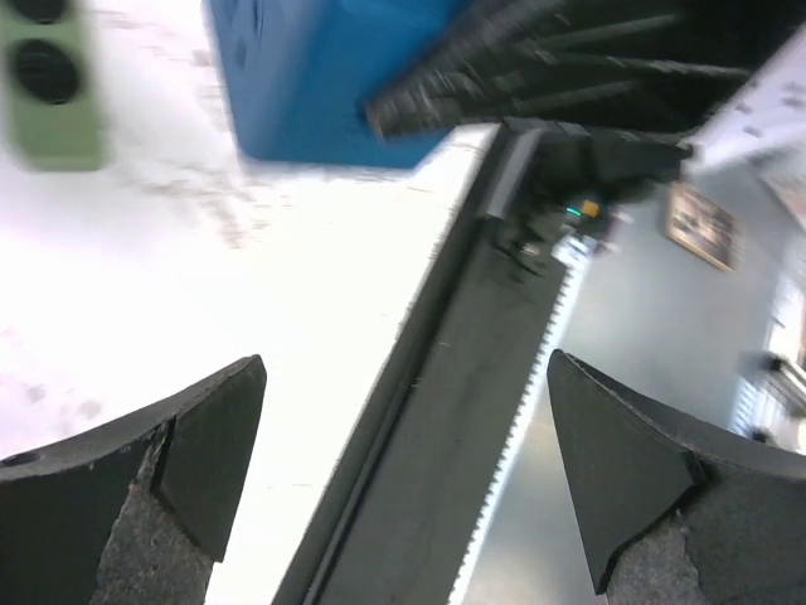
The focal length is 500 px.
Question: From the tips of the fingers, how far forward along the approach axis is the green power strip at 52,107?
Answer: 18.1 centimetres

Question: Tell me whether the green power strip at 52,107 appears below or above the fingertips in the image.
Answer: above

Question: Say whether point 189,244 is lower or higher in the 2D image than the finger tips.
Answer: higher

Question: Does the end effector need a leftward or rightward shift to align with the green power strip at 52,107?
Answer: left

